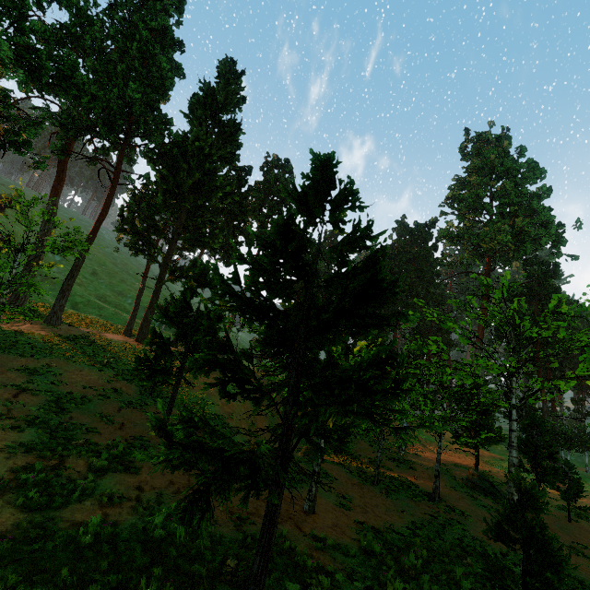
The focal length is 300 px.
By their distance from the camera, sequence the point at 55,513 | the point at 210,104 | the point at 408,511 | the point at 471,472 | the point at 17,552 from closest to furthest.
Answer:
the point at 17,552 < the point at 55,513 < the point at 408,511 < the point at 471,472 < the point at 210,104

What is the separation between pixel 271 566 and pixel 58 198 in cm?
3362

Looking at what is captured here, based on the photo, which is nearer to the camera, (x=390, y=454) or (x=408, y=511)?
(x=408, y=511)

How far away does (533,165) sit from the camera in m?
47.6

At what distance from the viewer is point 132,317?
2972 cm

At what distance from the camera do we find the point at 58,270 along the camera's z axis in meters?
42.9

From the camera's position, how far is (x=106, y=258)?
59.2m

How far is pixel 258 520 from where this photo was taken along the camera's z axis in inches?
332

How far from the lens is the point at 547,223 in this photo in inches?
1644

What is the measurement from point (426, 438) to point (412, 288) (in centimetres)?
2656

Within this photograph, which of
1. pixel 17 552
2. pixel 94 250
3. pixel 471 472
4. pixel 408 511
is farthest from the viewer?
pixel 94 250

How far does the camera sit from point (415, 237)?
57125 mm

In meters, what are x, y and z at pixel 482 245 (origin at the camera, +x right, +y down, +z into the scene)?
(28.62, -7.52, 45.00)

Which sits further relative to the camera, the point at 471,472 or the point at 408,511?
the point at 471,472

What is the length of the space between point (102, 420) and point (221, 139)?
30061 millimetres

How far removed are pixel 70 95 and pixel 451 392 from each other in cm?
3300

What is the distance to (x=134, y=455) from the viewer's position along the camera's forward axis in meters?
5.54

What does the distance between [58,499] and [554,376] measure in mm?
58084

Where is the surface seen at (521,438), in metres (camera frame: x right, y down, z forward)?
(15.14, 9.59, 19.73)

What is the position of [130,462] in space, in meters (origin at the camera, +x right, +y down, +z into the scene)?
(-5.96, 6.06, 10.68)

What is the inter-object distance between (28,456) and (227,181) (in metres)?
29.8

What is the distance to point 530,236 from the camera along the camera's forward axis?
4284 cm

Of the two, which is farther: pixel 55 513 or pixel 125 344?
pixel 125 344
